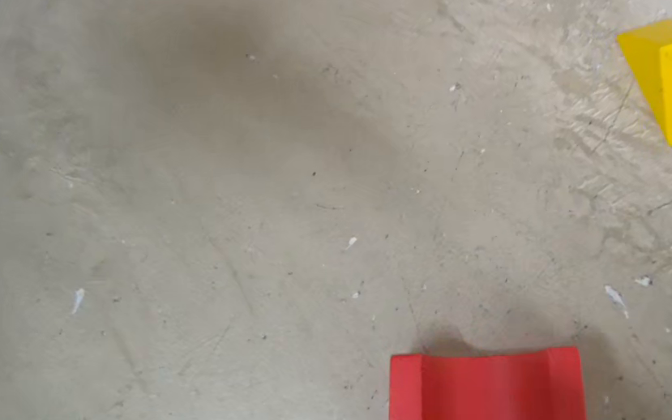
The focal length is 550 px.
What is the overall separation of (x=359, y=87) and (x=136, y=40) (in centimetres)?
10.7

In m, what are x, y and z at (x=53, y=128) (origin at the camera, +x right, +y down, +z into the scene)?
(-0.115, -0.034, 0.273)

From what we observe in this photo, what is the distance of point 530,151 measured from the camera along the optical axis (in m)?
0.219

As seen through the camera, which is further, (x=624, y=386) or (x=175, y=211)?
(x=175, y=211)

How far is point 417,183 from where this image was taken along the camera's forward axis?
226 mm

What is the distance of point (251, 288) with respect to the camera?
0.229 m

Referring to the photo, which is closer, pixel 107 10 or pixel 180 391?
pixel 180 391

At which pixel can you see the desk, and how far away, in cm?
[245, 66], 26.3 cm

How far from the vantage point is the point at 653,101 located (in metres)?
0.206

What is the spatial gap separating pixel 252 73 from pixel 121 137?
2.34 inches

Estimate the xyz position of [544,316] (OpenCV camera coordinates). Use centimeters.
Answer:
(7.9, 3.8, 19.7)

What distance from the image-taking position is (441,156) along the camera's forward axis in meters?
0.227

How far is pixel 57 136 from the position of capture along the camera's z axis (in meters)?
0.271

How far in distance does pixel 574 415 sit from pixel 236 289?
13.3 centimetres

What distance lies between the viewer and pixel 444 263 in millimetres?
213

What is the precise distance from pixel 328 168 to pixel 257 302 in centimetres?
5.7

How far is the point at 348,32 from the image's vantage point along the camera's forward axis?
0.846 ft

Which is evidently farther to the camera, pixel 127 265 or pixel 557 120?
pixel 127 265
